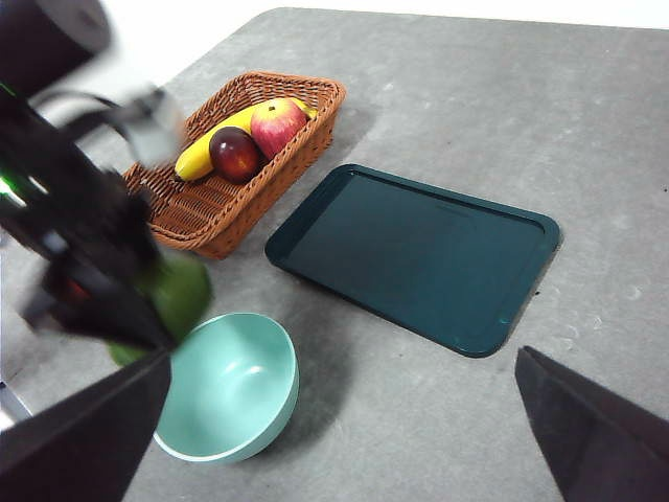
If this photo were rotated 90 degrees clockwise, would the bowl near (231, 388) end up nearer the bottom or top? -> Top
Should an alarm that triggers when the avocado near (179, 298) is left of the gripper in the camera view stay silent? -> No
